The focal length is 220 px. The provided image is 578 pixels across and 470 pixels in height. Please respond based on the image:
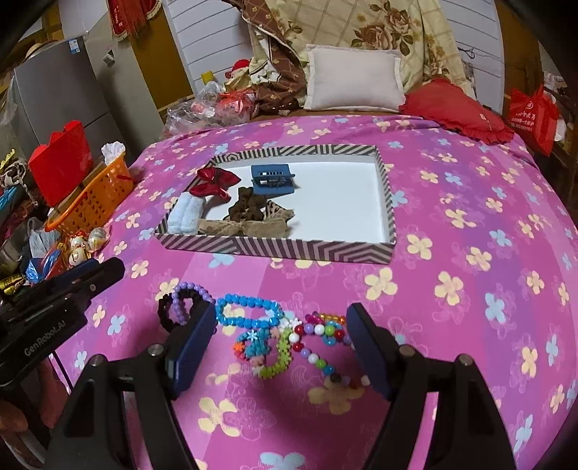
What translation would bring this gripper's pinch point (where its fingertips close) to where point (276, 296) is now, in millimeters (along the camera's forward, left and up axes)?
(103, 3, -16)

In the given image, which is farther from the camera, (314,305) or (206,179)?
(206,179)

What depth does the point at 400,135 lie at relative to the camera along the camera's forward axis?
0.42m

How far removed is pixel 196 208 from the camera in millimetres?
325

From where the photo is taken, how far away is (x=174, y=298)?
0.24m

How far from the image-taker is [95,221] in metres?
0.44

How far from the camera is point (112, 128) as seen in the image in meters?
0.97

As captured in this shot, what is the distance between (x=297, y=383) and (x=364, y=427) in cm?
7.5

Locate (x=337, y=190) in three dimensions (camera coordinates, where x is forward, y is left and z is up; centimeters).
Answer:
(32.3, -9.0, 8.7)

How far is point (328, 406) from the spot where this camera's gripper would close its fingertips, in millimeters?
108

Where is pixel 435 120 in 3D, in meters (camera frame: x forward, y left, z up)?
(0.442, -0.457, 0.368)

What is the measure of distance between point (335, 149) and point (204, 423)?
1.420 feet

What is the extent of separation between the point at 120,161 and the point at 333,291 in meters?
0.63

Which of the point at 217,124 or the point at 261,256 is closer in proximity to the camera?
the point at 261,256

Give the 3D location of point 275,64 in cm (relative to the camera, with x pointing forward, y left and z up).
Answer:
(69.2, 1.6, 76.1)

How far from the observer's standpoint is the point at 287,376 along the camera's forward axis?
174 mm

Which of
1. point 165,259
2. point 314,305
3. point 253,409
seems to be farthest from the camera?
point 165,259

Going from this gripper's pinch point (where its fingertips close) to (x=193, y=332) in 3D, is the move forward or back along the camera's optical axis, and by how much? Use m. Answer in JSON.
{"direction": "back", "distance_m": 0.044}

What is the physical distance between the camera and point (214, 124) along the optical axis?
78.6cm

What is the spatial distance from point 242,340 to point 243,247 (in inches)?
4.34

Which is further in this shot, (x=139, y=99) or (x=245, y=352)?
(x=139, y=99)

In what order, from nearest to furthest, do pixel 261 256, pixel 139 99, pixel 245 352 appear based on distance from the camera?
pixel 245 352, pixel 261 256, pixel 139 99

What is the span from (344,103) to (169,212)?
0.74 metres

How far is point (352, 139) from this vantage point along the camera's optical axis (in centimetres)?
42.5

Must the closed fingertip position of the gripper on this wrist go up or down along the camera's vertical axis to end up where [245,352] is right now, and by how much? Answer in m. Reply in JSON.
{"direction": "down", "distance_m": 0.062}

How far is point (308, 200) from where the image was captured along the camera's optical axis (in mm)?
322

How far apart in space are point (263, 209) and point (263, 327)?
0.18 metres
